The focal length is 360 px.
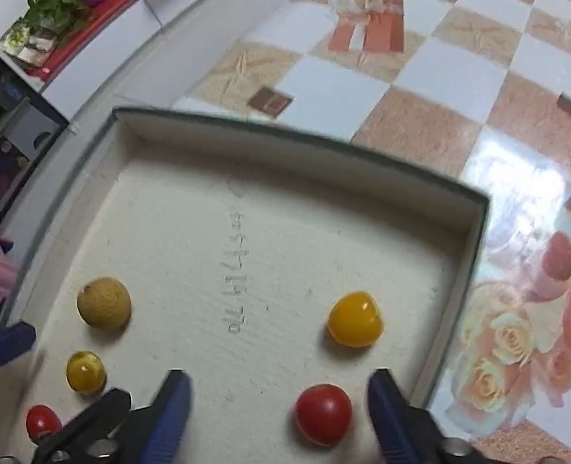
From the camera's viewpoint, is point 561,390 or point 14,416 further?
point 14,416

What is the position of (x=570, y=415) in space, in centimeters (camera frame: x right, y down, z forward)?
(13.0, 7.5, 10.6)

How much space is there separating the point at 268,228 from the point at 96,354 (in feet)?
0.37

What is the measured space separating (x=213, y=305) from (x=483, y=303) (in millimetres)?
124

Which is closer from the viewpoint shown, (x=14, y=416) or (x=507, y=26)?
(x=14, y=416)

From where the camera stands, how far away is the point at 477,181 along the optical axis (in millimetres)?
165

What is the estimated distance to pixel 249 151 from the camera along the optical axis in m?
0.18

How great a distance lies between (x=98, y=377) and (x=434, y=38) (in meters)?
0.30

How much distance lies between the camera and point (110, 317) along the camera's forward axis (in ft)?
0.50

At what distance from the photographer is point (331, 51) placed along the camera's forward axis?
226 mm

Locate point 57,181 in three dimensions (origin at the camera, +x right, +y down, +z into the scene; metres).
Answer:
(-0.840, -0.217, 1.135)

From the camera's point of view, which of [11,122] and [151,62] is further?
[151,62]

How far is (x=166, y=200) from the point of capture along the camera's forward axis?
19.4cm

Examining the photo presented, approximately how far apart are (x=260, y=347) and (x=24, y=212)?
1387 millimetres

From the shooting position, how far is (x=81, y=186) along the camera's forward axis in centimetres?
18.8

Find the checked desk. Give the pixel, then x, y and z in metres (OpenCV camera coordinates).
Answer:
(431, 75), at (0.093, -0.104, 0.202)

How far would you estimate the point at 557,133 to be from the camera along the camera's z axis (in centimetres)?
16.5

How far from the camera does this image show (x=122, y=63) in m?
1.25
